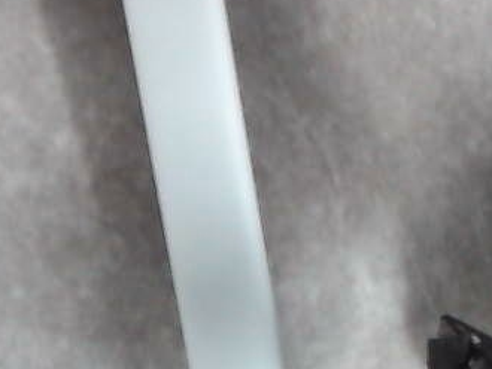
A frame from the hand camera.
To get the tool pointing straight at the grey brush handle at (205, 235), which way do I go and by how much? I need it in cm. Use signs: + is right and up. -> (-0.1, 2.3)
